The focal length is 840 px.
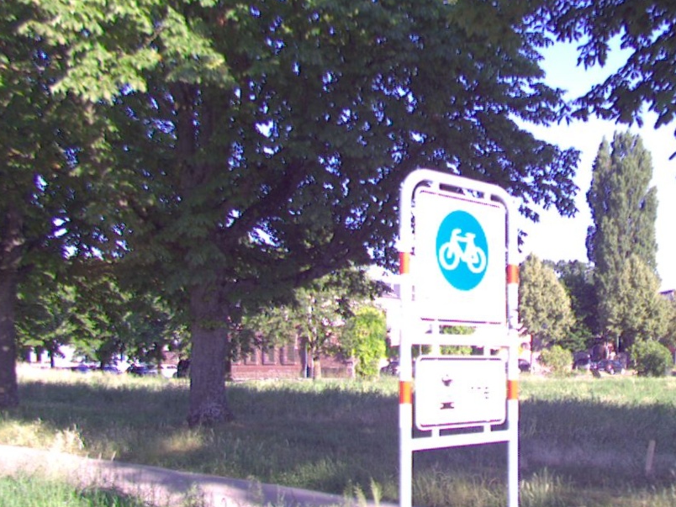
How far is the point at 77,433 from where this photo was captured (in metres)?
17.3

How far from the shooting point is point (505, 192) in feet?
48.5

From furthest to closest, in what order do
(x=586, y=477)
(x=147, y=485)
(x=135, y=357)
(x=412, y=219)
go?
(x=135, y=357)
(x=412, y=219)
(x=147, y=485)
(x=586, y=477)

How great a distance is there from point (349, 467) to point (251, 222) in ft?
19.8

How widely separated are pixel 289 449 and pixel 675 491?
6081 mm

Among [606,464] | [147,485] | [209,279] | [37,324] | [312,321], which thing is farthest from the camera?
[312,321]

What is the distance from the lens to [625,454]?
458 inches

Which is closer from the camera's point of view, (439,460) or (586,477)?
(586,477)

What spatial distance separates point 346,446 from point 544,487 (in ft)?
14.7

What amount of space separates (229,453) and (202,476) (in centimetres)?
116

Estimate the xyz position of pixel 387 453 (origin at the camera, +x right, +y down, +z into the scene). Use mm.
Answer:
(649, 2570, 10984)

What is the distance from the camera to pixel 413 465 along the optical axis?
33.2 ft

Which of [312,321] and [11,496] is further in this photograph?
[312,321]

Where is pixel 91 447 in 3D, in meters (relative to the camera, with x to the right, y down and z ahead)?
(-3.94, 3.09, 14.21)

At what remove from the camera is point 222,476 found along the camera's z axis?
33.9ft

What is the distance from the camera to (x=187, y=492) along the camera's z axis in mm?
9704

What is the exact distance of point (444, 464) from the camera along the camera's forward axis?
10.4 metres

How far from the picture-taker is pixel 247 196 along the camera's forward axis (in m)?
13.1

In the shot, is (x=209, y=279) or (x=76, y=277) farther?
(x=76, y=277)

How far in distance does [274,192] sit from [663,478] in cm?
928

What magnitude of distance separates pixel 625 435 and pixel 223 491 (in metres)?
6.91

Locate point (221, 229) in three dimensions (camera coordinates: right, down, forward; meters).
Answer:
(-1.77, -0.35, 13.83)

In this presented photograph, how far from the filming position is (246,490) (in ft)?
31.7
